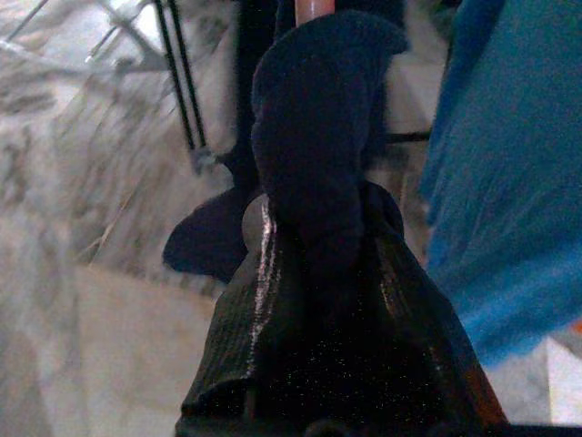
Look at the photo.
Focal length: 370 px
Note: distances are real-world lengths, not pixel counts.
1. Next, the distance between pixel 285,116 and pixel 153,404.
0.699 m
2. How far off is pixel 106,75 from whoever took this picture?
1.025 m
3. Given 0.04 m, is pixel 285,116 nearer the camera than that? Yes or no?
no
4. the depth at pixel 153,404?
0.628 m
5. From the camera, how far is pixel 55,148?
0.901 m
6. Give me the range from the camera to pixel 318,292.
0.065 m
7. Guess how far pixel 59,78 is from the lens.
1.021 m
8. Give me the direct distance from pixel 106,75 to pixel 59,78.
0.130 m
